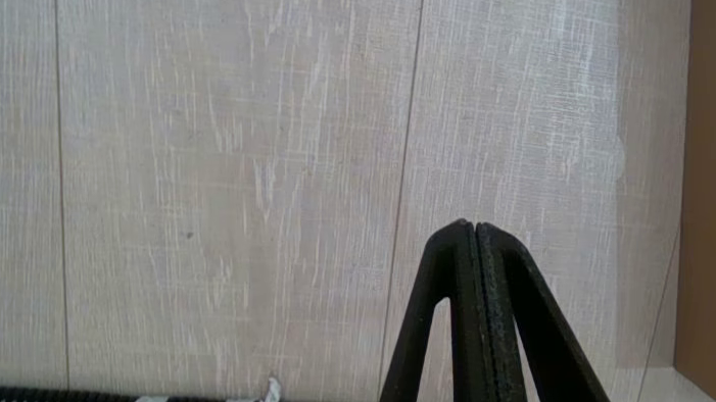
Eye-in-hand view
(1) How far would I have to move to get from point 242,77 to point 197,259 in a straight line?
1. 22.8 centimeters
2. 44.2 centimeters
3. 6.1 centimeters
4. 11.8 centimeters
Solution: 4
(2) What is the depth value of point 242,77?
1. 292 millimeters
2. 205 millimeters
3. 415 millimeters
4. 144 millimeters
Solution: 3
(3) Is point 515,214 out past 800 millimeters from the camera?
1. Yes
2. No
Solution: 2
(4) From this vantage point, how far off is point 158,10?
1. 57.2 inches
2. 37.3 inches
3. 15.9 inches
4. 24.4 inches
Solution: 3
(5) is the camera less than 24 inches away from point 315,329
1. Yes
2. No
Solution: 1
